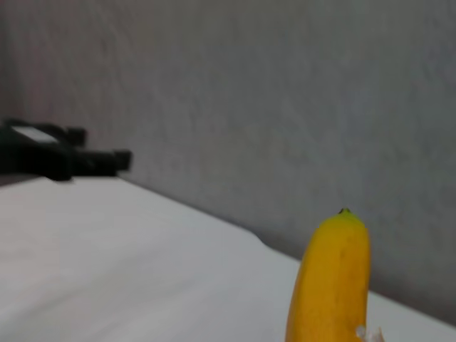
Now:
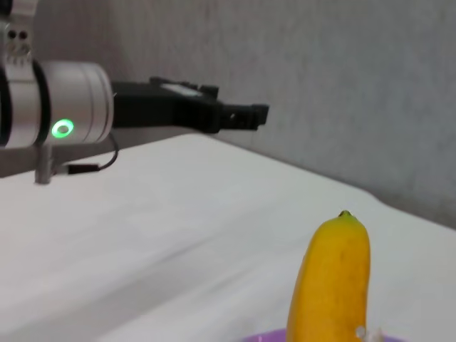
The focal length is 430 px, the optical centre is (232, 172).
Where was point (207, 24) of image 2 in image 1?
[105, 60]
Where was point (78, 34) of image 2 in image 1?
out of view
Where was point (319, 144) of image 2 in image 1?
[211, 185]
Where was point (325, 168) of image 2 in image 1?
[217, 209]
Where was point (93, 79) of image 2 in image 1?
out of view
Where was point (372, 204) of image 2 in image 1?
[256, 246]
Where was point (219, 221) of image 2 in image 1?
[98, 265]
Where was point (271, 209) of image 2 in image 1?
[156, 251]
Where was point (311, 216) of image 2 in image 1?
[196, 259]
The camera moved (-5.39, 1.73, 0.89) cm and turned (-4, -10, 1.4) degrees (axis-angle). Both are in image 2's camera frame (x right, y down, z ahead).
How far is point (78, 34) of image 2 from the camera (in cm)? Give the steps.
In image 1: out of view, so can't triangulate
Depth by eye ~ 109.0 cm
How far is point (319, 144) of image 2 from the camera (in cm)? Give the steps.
In image 1: (211, 185)
Lens distortion: small
Corrected for the turn = (211, 185) rotated by (4, 10, -1.4) degrees = (286, 154)
Disparity in x = 286 - 319 = -33 px
Pixels from centre = 286 - 232 = 54 px
Depth = (focal length * move right - pixels from centre * move ahead) / disparity = (430 * (-5.39) - 54 * 0.89) / (-33) = (-2317.7 - 48.06) / (-33) = -2365.76 / (-33) = 71.7 cm
